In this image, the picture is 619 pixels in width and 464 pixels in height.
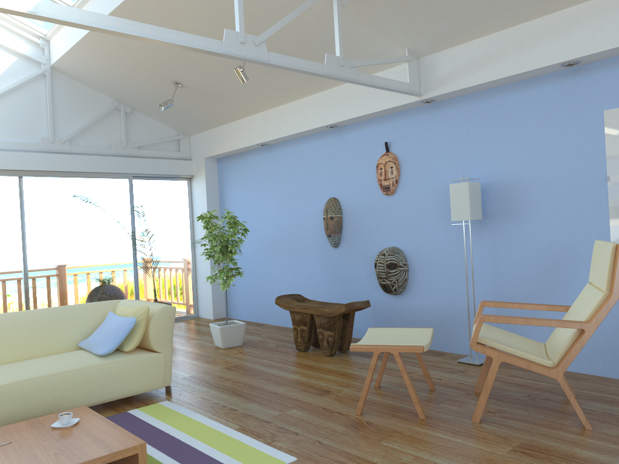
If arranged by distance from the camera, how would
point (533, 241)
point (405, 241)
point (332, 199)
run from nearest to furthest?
1. point (533, 241)
2. point (405, 241)
3. point (332, 199)

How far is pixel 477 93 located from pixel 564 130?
31.7 inches

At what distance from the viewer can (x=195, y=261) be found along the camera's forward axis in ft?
24.8

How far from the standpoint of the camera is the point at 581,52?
11.8 feet

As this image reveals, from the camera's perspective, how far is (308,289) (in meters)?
6.08

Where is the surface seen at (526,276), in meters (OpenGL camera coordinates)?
(1.68, -0.34, -4.15)

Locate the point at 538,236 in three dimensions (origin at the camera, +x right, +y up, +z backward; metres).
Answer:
(1.74, -0.03, -4.07)

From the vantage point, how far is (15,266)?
6.04m

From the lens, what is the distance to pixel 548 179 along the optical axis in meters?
3.99

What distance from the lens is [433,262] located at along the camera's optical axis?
4.79 m

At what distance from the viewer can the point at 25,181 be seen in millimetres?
6141

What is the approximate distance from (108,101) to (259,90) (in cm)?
229

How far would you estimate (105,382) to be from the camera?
11.6ft

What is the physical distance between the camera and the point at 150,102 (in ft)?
22.0

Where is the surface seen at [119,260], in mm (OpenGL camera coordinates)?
(-2416, -366, -6834)

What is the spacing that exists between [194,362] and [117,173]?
10.1 ft

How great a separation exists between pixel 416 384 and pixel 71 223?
4.64m

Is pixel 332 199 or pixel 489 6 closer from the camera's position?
pixel 489 6

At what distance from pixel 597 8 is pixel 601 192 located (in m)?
1.22

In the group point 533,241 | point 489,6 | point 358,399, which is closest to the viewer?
point 358,399

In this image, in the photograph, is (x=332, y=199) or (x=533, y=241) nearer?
(x=533, y=241)

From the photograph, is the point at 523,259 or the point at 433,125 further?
the point at 433,125

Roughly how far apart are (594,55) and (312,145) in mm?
3001
